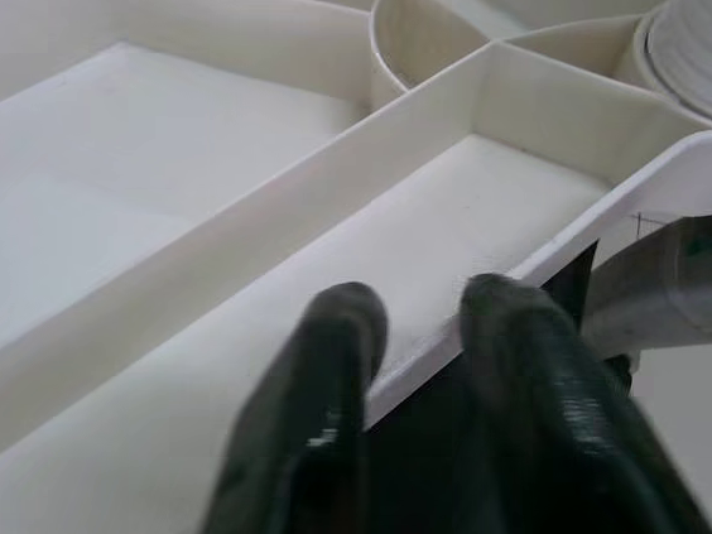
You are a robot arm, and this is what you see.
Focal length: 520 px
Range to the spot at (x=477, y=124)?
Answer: 18.0 centimetres
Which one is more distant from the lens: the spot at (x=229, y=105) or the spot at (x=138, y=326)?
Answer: the spot at (x=229, y=105)
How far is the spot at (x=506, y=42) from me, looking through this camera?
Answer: 17.1 centimetres
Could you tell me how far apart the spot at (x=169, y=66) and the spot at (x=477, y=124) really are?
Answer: 12.7 centimetres
